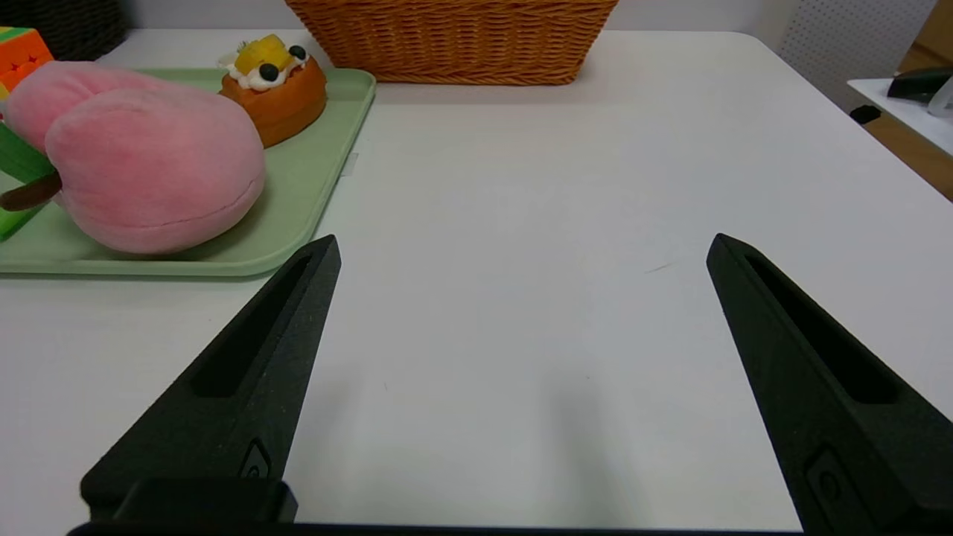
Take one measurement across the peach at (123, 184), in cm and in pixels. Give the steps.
Physical size: about 8.9 cm
Edge pixels: (107, 245), (153, 78)
Size in the image = sqrt((153 - 107)^2 + (245 - 78)^2) = 173 px
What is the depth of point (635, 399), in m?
0.203
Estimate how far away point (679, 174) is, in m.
0.331
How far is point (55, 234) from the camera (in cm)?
28.0
